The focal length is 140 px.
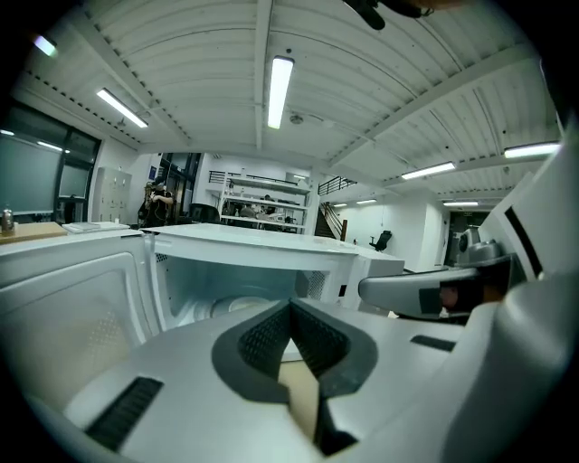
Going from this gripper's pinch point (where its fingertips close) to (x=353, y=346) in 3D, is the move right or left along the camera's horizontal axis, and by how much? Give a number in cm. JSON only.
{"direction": "right", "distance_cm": 1.9}

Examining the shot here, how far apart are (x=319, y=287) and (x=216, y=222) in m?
1.160

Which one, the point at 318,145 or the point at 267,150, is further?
the point at 267,150

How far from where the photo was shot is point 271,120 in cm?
170.3

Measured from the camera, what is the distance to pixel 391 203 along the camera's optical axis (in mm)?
4455

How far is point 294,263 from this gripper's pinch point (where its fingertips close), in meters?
0.090

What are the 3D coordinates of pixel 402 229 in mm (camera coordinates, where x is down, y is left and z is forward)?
(-100, -4024, 4048)

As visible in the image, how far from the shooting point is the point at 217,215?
3.794 feet

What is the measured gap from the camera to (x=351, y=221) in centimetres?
512.3

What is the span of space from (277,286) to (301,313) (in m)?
0.400

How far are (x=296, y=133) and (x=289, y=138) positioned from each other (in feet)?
0.855

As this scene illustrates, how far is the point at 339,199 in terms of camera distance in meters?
4.902

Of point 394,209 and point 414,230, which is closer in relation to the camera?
point 414,230

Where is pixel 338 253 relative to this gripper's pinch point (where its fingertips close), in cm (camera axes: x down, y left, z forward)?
(-1.8, -7.2, 10.1)

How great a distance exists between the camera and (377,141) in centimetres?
201.5

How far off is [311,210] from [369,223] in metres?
3.008

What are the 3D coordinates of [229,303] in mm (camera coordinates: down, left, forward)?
(200, 166, 340)

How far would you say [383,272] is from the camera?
0.195m

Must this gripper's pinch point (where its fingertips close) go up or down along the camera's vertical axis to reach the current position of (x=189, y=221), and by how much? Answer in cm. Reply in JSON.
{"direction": "up", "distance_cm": 14.7}

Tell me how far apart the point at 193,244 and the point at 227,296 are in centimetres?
27.5

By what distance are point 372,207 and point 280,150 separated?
4.110 metres

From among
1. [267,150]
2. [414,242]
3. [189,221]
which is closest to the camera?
[189,221]

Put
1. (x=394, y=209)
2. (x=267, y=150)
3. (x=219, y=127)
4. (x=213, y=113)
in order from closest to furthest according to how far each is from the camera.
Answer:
1. (x=213, y=113)
2. (x=219, y=127)
3. (x=267, y=150)
4. (x=394, y=209)

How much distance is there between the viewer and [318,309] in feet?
0.260

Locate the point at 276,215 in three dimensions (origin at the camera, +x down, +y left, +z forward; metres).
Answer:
(-0.371, 0.280, 3.066)

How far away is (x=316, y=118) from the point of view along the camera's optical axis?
170.3cm
